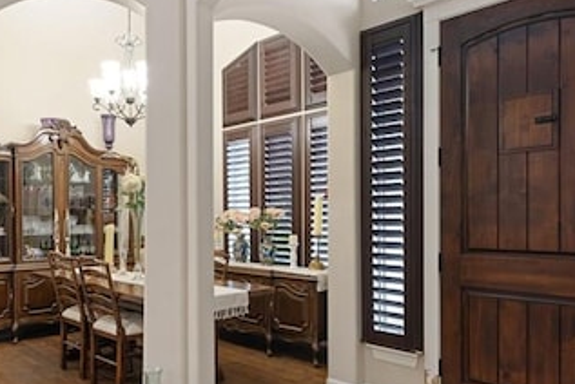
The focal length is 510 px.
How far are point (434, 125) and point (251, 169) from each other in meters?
2.34

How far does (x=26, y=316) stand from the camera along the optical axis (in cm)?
472

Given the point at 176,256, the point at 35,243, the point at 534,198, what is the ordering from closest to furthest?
the point at 176,256 < the point at 534,198 < the point at 35,243

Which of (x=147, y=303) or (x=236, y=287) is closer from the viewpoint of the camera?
(x=147, y=303)

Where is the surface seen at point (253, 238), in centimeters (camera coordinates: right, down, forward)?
(-38, 47, 517)

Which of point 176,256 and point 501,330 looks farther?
point 501,330

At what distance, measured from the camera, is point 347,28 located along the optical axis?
355 centimetres

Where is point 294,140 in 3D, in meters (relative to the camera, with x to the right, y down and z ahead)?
(0.03, -0.48, 4.93)

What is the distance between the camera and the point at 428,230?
332 centimetres

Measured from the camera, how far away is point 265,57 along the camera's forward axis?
5.17m

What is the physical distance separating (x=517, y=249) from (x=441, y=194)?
1.68 feet

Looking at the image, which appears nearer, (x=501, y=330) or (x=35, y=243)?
(x=501, y=330)

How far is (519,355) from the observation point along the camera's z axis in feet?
9.80

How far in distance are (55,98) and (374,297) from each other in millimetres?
4154

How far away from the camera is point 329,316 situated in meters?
3.73

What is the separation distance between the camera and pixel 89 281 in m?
3.49

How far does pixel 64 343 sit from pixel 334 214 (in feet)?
7.75

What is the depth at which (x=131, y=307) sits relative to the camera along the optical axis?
3783 millimetres

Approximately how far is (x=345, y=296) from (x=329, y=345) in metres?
0.40

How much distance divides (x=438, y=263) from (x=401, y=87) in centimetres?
112

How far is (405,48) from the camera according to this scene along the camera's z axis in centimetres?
343

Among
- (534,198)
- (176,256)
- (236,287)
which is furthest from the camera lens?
(236,287)

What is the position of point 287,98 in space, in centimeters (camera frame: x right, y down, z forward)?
(-4, -88, 498)
